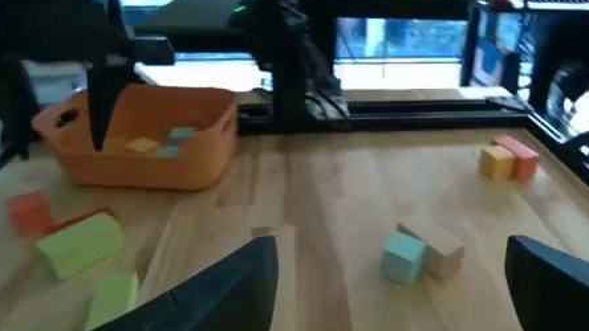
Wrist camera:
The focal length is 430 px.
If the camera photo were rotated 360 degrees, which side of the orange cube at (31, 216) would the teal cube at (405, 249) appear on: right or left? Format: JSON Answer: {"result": "right"}
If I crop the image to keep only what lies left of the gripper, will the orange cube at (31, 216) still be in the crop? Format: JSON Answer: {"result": "yes"}
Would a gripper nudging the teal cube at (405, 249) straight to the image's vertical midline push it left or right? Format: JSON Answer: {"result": "left"}
